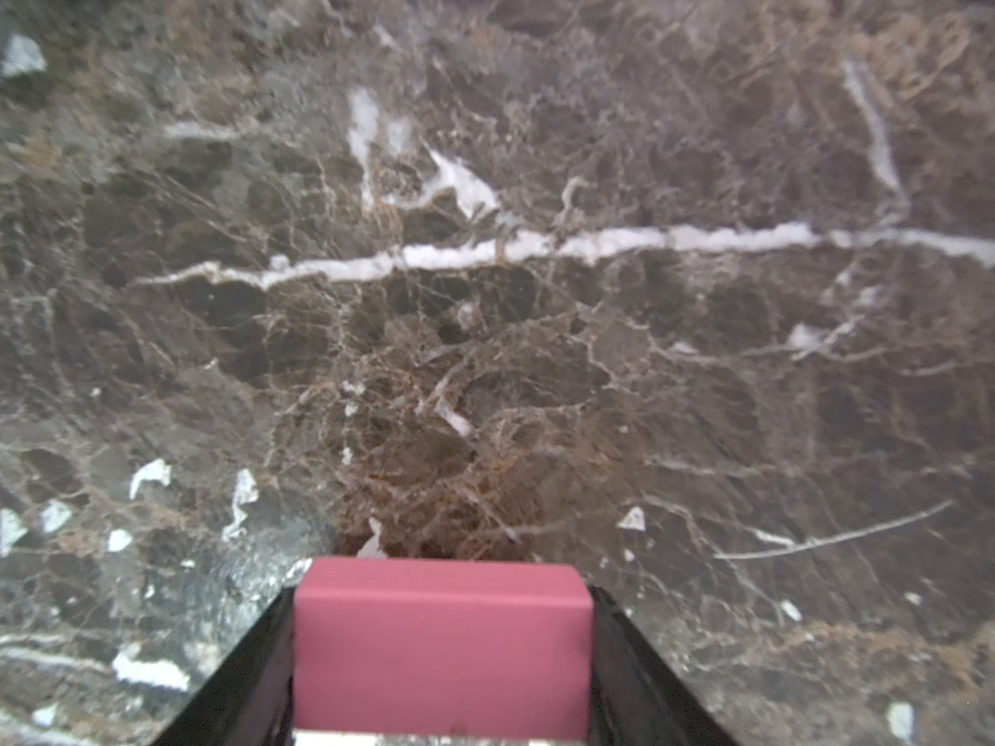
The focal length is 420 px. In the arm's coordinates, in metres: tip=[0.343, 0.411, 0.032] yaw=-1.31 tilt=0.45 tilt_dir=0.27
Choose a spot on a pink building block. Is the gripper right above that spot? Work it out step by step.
Pink building block: pixel (441, 653)
Going straight down, the gripper lands at: (442, 612)
Gap right in the picture ≈ -0.001 m
Gap up in the picture ≈ -0.002 m
Picture right, in the arm's axes = (cos(yaw), sin(yaw)) = (cos(-1.31), sin(-1.31)) = (0.258, -0.966)
Picture up, in the arm's axes = (-sin(yaw), cos(yaw)) = (0.966, 0.258)
Move = gap right * picture right + gap up * picture up = -0.001 * (0.258, -0.966) + (-0.002) * (0.966, 0.258) = (-0.002, 0.000) m
Goal = tip + move = (0.343, 0.411) + (-0.002, 0.000) = (0.341, 0.411) m
Distance to move = sqrt((-0.002)^2 + 0.000^2) = 0.002 m
Lined up (within 0.02 m)? 0.002 < 0.02, so yes
